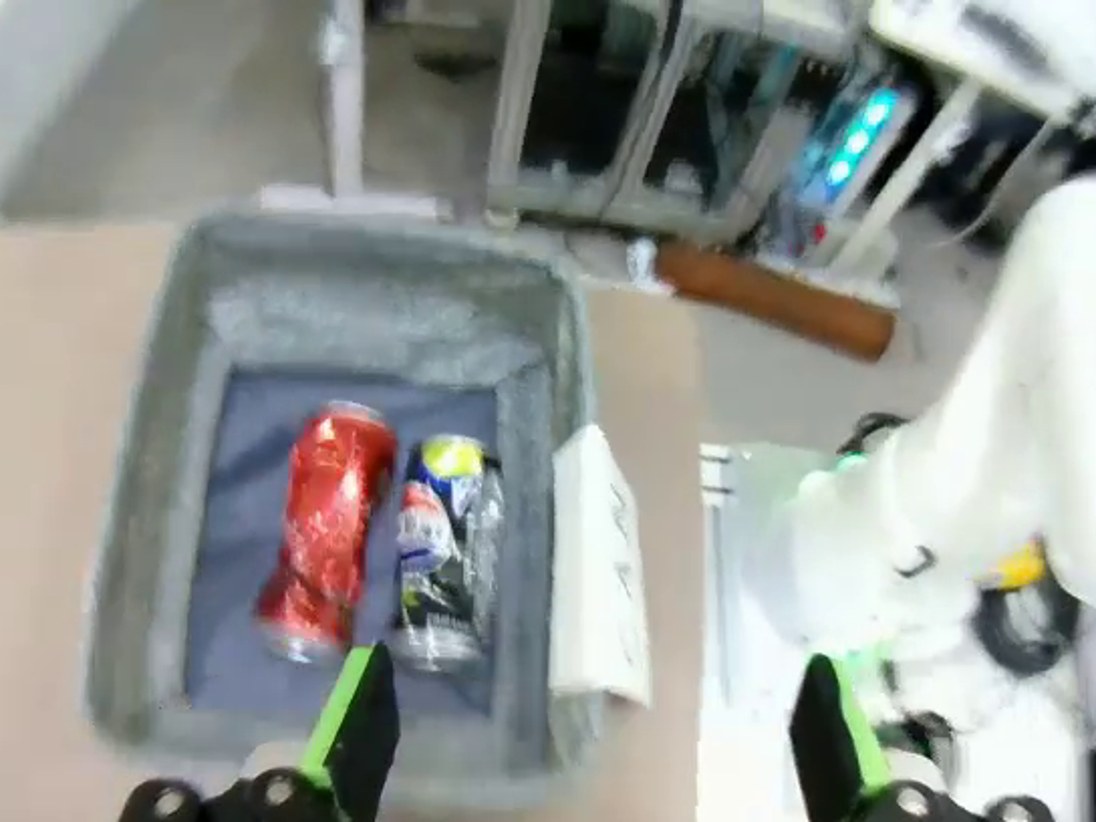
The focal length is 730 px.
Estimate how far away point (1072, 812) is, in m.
0.564
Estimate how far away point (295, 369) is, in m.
0.424
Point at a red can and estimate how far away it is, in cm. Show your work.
Pixel: (327, 528)
Edge pixels: (286, 512), (370, 533)
Apparent span = √((370 - 286)² + (533 - 512)²) = 87 px
Physical span ≈ 4.4 cm
Depth = focal length · physical span / apparent span = 730 · 4.4 / 87 = 36.9 cm
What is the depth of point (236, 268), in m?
0.377
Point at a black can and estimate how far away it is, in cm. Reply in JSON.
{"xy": [448, 551], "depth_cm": 36.5}
